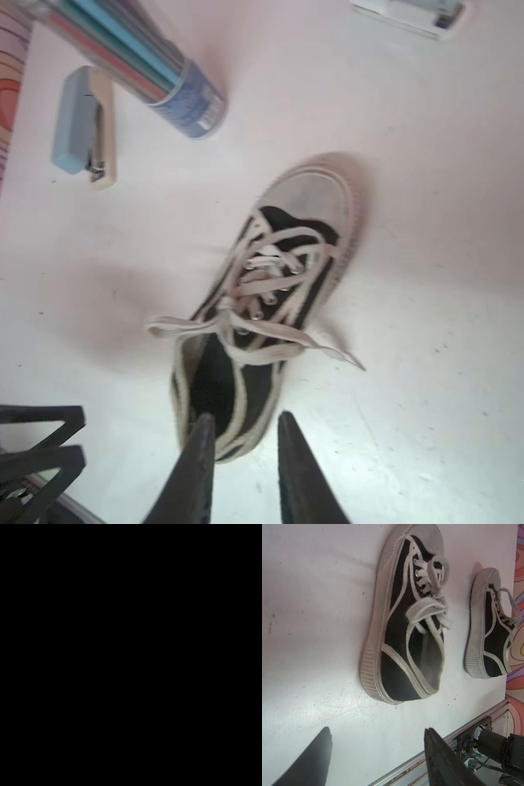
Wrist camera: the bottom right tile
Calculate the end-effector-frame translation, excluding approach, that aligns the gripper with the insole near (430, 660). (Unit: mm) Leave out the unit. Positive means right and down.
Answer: [64, -3]
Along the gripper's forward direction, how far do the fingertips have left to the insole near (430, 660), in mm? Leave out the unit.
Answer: 88
